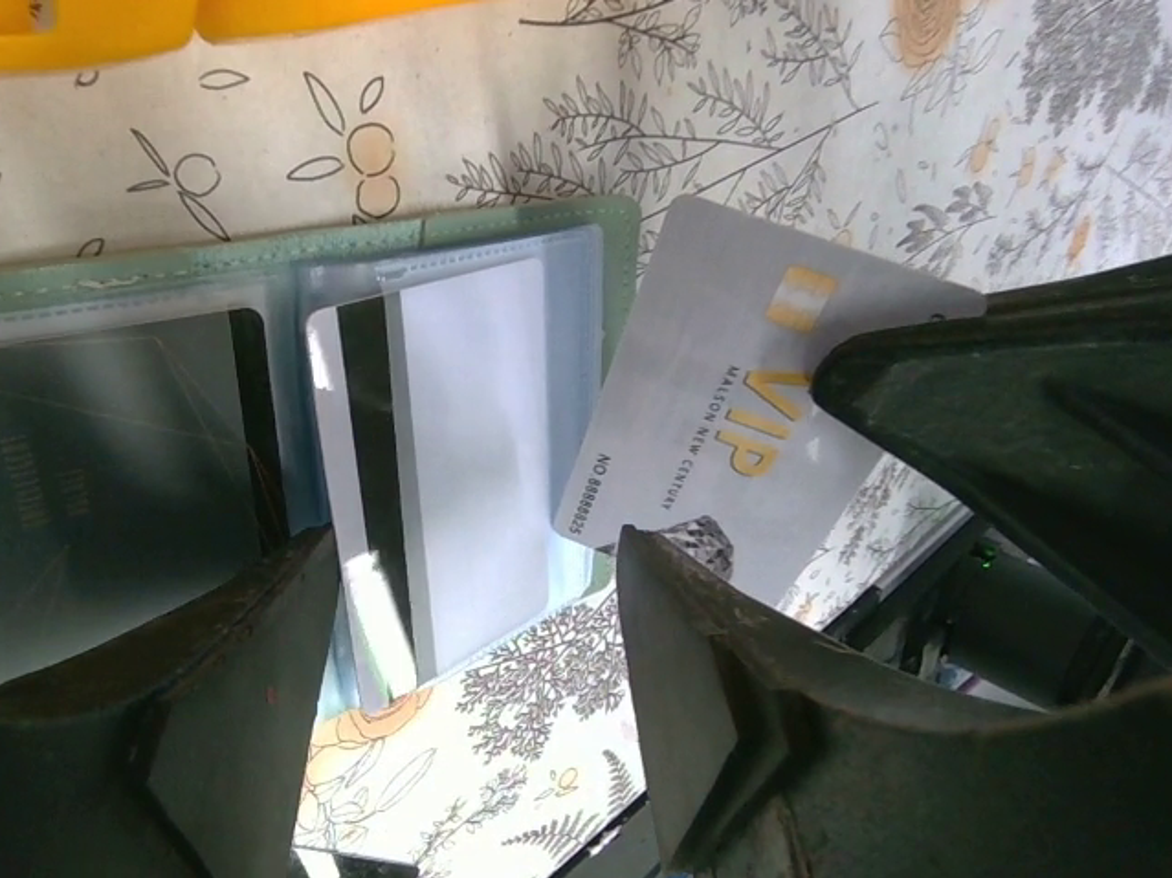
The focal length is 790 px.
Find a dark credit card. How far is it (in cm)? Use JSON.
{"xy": [61, 495], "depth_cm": 12.3}
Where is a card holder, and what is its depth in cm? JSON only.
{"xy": [79, 275], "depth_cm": 11.6}
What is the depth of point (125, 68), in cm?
11.2
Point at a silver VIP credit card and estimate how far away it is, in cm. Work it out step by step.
Location: (738, 402)
Edge pixels: (616, 355), (883, 456)
Size in the image = sqrt((883 - 616)^2 + (456 - 355)^2) = 285 px
True size: about 5.3 cm
Distance from the camera = focal length * true size / size in the image = 790 * 5.3 / 285 = 14.7 cm
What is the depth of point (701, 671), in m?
0.09
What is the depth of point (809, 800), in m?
0.06
